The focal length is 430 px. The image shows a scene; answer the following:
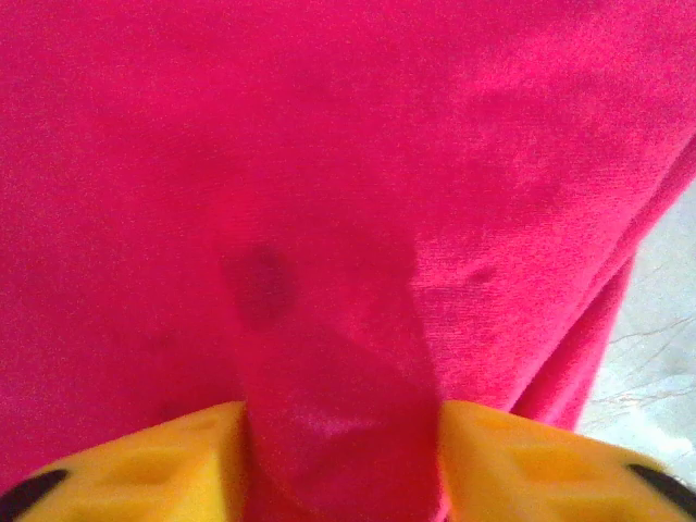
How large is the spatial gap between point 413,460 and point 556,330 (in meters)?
0.05

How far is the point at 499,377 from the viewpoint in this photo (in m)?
0.11

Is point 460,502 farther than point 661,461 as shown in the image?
No

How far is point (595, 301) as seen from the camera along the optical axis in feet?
0.43

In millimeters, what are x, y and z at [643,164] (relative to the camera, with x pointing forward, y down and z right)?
(123, -28, 88)

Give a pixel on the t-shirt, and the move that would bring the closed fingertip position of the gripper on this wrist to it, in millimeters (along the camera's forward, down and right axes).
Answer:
(326, 163), offset (5, -58, -4)

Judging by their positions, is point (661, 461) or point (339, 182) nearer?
point (339, 182)

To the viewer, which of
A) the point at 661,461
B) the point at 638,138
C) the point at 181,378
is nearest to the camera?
the point at 181,378

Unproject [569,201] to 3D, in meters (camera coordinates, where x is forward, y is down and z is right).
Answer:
(0.114, -0.016, 0.061)

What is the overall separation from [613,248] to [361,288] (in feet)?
0.27

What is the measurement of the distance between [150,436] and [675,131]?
0.519 ft

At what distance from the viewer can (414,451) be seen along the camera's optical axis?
0.318 feet

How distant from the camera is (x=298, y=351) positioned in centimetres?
9.4

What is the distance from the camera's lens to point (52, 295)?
96mm

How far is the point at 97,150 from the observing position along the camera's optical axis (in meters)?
0.09

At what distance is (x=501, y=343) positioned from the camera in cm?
10.6

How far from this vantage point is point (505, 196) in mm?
107
